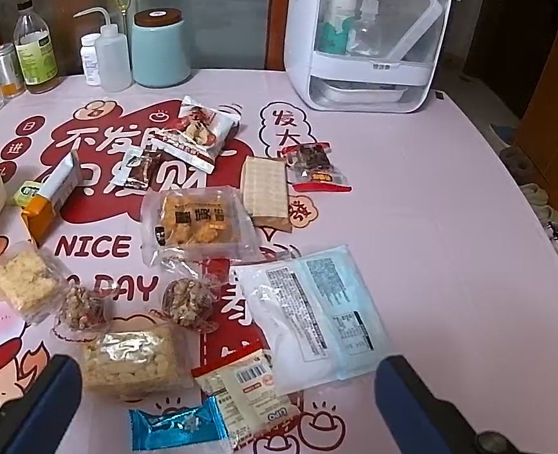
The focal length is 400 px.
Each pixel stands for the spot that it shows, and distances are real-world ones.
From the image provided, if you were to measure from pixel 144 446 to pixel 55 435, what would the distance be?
23.3 centimetres

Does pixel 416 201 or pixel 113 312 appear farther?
pixel 416 201

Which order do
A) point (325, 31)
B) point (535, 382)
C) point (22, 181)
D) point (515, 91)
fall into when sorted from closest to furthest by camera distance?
point (535, 382)
point (22, 181)
point (325, 31)
point (515, 91)

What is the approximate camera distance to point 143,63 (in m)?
0.64

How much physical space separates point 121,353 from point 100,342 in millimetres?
25

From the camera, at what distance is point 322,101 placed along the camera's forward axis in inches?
25.76

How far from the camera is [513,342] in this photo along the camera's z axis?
0.39 metres

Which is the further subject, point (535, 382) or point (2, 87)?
point (2, 87)

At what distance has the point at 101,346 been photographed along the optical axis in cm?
31.0

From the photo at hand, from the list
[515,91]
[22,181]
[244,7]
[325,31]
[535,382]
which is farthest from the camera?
[515,91]

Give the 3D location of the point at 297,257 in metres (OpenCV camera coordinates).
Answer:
(0.020, 0.034, 0.442)

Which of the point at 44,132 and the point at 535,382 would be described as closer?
the point at 535,382

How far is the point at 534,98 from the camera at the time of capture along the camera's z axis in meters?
1.83

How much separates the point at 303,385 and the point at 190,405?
0.331ft

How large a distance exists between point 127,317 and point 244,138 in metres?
0.34

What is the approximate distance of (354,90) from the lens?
2.108 feet

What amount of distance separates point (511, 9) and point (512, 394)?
315.5 cm

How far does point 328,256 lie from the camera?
41.7cm

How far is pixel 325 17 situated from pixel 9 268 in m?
0.55

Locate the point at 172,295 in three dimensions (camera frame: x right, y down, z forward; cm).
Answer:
(-9.8, 6.4, 35.4)

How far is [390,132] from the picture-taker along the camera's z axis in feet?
2.13

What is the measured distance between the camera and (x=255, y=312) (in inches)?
14.48

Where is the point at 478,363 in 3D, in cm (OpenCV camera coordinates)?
(22.2, 14.3, 37.3)
